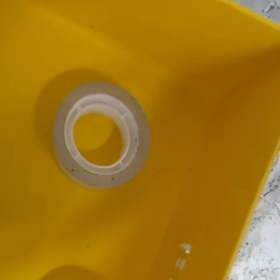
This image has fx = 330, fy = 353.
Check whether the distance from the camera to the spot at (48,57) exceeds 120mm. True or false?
True
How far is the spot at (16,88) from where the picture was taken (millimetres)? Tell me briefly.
Estimated at 214mm.
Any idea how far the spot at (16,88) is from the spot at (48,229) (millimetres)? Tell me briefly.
~91mm
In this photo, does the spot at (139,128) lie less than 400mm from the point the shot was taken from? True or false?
True
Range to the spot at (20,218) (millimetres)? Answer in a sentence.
It's 211mm away.
